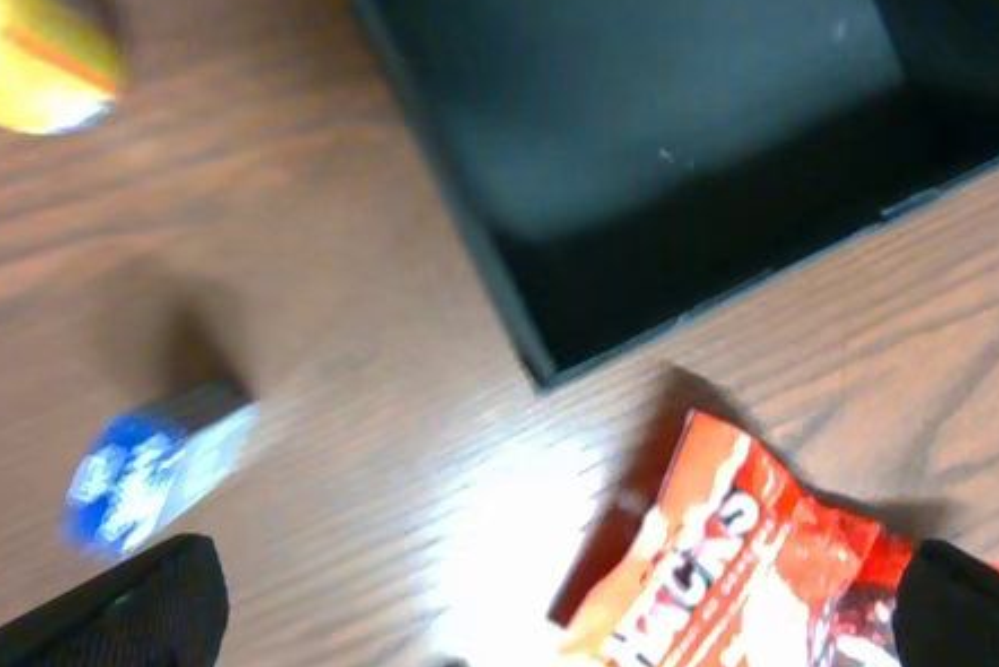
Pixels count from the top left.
Along the gripper's pointing direction, the small blue Eclipse gum pack lies ahead of the fingertips by 3.9 inches.
The small blue Eclipse gum pack lies to the gripper's left.
